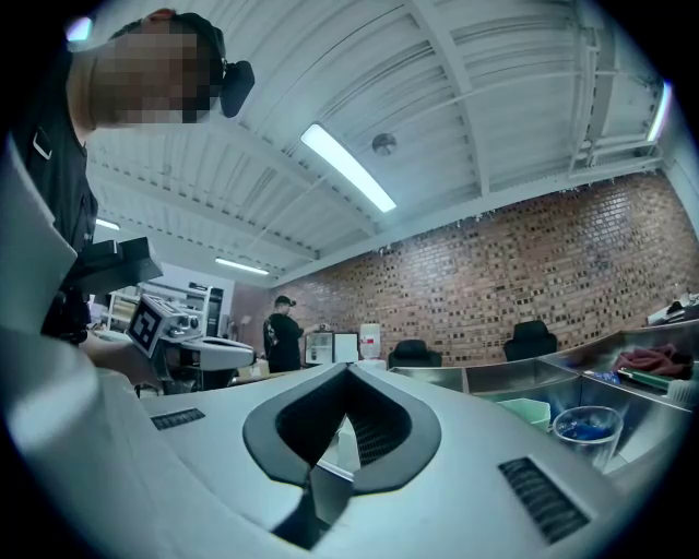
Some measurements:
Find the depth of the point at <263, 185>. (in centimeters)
264.5 centimeters

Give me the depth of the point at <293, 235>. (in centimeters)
416.5 centimeters

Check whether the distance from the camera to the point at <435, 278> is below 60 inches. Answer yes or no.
No

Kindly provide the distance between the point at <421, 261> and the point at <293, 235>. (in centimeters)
317.5 centimeters

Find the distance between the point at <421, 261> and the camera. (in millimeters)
2553 millimeters

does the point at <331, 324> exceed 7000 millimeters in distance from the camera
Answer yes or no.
No

